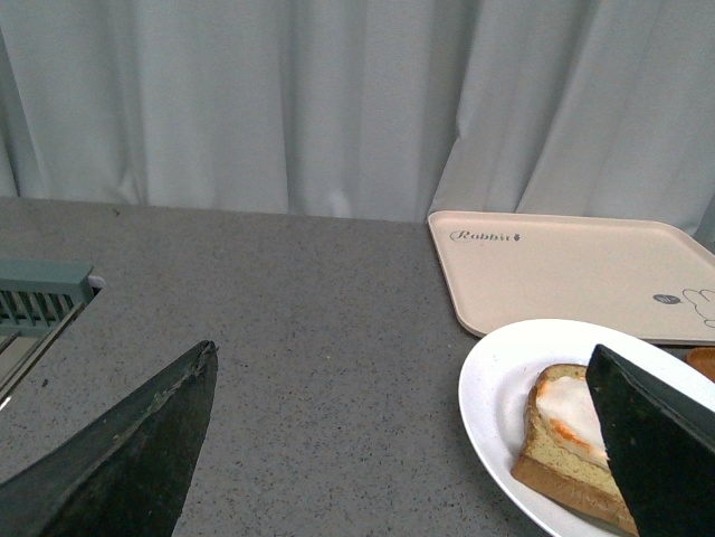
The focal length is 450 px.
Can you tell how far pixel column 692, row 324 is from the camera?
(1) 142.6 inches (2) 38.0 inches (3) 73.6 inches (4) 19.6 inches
(4) 19.6 inches
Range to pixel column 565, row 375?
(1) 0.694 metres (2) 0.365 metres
(2) 0.365 metres
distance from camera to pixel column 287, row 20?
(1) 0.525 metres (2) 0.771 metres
(1) 0.525 metres
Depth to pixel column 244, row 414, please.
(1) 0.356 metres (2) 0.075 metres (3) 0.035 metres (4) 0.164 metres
(1) 0.356 metres
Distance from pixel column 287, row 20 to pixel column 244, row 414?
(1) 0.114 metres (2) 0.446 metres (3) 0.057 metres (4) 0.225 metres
(2) 0.446 metres
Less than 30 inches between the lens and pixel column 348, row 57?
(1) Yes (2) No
(1) Yes
